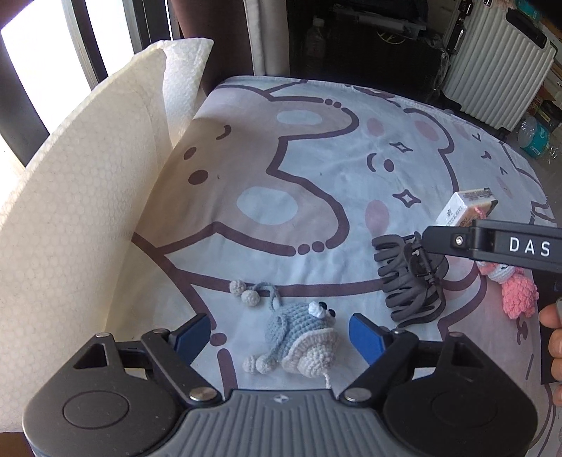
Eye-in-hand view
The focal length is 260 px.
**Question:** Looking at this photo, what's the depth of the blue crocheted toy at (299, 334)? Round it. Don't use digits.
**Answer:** seventeen centimetres

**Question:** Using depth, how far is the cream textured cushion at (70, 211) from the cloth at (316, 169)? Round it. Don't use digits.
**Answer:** twenty-six centimetres

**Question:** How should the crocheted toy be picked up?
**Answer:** Grip it gently around its round body so the yarn isn't pulled or snagged.

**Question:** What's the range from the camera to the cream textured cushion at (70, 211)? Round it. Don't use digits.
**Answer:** fifteen centimetres

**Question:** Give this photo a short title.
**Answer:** Small items on a patterned surface

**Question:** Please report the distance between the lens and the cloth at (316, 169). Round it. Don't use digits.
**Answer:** thirty centimetres

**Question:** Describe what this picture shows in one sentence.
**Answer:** A black gripper is held over a pale surface with brown curvy lines and spots, where a blue-grey crocheted toy, a black clawed object, a small box and a pink knitted item are lying.

